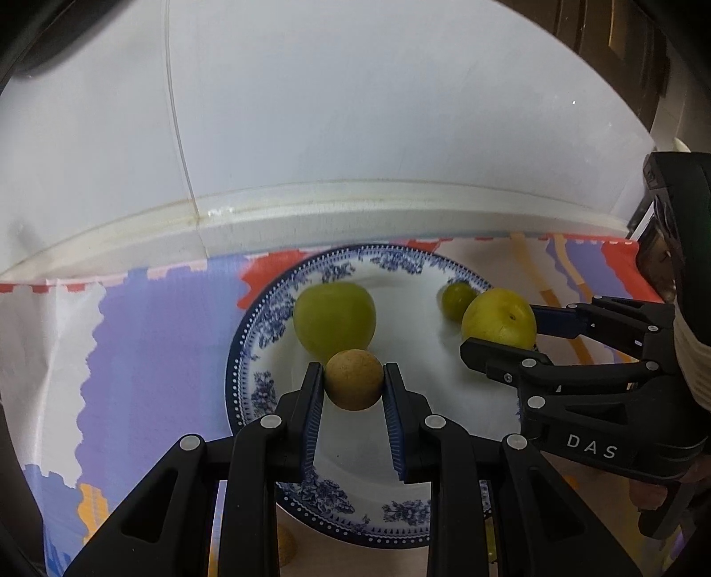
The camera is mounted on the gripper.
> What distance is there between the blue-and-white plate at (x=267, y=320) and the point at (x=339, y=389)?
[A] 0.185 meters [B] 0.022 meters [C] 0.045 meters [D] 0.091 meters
D
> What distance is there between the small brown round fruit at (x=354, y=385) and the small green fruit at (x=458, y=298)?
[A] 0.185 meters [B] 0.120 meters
B
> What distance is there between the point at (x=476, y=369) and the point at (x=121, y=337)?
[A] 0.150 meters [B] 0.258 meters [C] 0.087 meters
B
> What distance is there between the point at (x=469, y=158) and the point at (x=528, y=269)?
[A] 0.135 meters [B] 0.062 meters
A
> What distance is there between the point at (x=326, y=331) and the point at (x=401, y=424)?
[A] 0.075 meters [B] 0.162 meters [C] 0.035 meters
A
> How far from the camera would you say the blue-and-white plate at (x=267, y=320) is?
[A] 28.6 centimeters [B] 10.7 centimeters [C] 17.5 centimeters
C
